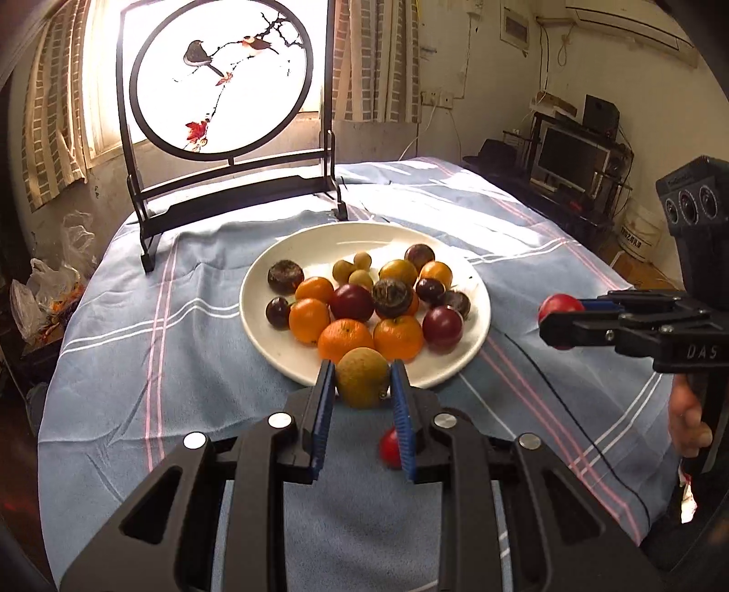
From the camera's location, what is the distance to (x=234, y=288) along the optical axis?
1.049ft

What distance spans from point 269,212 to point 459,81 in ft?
4.232

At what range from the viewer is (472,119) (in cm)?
119.8

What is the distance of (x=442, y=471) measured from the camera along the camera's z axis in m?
0.065

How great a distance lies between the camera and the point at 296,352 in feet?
0.793

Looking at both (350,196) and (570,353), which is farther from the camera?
(350,196)

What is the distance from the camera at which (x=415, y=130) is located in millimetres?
1143

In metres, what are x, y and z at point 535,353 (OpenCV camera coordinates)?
(0.183, 0.057, 0.252)

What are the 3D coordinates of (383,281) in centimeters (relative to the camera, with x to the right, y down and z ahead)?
(1.9, -1.6, 24.4)

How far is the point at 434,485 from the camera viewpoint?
16.6 cm

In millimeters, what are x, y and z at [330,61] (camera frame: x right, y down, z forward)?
(-51, -393, 337)

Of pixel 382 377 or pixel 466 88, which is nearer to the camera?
pixel 382 377

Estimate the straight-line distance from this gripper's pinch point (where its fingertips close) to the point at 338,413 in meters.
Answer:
0.099

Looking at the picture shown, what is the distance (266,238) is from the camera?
412 millimetres

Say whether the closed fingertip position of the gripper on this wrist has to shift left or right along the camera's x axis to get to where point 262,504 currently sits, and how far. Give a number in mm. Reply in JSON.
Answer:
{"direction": "left", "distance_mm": 22}

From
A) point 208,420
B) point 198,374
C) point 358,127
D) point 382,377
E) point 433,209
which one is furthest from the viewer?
point 358,127

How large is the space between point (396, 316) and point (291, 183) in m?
0.352

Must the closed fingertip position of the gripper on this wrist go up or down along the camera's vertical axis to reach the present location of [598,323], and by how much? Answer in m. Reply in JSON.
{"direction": "up", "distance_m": 0.023}

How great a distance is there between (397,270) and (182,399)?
0.248 meters

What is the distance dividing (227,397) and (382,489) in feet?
0.456

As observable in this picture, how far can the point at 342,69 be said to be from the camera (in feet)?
2.548

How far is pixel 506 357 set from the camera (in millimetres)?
251

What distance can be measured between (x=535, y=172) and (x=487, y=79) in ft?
2.068

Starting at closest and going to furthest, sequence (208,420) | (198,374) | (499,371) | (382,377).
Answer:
(382,377), (208,420), (198,374), (499,371)

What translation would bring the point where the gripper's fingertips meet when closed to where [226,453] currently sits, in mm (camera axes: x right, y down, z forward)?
(-40, 11, -63)

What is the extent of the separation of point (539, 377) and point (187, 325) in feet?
1.191

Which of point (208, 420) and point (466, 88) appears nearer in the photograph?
point (208, 420)
